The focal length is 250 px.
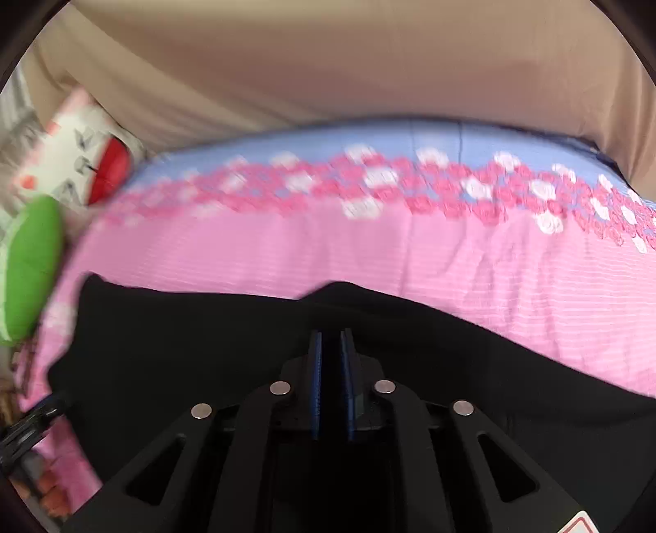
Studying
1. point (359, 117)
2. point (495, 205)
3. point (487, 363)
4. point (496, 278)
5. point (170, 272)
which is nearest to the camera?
point (487, 363)

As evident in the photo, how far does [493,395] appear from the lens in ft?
0.338

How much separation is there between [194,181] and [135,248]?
148 millimetres

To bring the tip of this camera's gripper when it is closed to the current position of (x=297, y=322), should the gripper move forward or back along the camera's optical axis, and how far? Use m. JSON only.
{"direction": "forward", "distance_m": 0.023}

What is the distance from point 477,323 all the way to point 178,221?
0.353 m

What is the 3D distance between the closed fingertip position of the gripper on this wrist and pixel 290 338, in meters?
0.030

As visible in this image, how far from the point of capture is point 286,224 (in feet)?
0.786

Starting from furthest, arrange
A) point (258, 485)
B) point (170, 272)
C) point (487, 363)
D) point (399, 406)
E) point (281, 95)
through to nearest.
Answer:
point (281, 95), point (170, 272), point (487, 363), point (399, 406), point (258, 485)

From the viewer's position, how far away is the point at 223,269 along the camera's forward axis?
219mm

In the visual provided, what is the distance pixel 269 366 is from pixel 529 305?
7.19 inches

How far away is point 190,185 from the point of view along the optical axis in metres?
0.354

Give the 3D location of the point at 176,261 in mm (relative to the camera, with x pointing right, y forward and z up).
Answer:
(-169, 244, 16)

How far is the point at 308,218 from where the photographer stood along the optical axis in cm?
23.8

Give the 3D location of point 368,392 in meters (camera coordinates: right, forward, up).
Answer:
(0.012, 0.074, -0.037)

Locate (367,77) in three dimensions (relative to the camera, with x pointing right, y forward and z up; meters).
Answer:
(0.044, 0.227, 0.232)

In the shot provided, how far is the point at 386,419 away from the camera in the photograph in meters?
0.064

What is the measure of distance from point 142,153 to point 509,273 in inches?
30.27

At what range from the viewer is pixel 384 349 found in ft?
0.442

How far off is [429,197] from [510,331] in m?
0.149

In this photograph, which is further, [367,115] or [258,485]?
[367,115]

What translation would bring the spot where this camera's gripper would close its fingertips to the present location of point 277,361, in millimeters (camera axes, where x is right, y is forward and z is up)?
(-31, 8, -12)

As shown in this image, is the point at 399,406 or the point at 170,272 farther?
the point at 170,272

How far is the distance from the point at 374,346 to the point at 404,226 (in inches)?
4.63

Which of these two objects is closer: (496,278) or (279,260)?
(496,278)

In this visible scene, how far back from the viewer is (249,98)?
30.3cm

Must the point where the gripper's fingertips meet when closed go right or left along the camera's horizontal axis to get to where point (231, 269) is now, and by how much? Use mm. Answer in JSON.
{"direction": "left", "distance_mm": 90}

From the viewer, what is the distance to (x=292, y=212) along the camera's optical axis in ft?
0.818
